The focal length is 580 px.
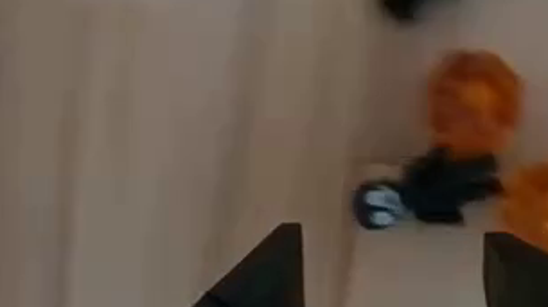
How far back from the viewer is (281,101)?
145 millimetres

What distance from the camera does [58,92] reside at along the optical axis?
0.503ft

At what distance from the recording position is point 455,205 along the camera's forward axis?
13.4cm

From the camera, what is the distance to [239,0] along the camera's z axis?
0.144m

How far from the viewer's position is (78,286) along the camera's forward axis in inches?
6.18

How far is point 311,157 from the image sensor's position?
0.145 meters

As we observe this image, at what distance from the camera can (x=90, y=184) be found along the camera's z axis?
0.506 ft

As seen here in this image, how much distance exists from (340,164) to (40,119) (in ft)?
0.245

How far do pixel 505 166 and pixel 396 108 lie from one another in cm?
3.1

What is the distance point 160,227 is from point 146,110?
2.9cm

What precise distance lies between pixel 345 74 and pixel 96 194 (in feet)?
0.226

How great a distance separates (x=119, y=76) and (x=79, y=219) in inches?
1.47

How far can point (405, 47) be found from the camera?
139 mm

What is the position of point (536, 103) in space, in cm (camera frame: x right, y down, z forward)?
(6.4, -1.2, 13.5)

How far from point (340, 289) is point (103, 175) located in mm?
66

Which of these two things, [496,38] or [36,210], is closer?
[496,38]

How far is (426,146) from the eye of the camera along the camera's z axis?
0.140 metres

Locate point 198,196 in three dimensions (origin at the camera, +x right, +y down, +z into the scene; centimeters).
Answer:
(-1.8, 1.1, 15.0)

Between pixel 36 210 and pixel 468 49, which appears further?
pixel 36 210

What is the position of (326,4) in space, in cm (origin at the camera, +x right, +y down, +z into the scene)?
(1.3, -3.6, 14.1)
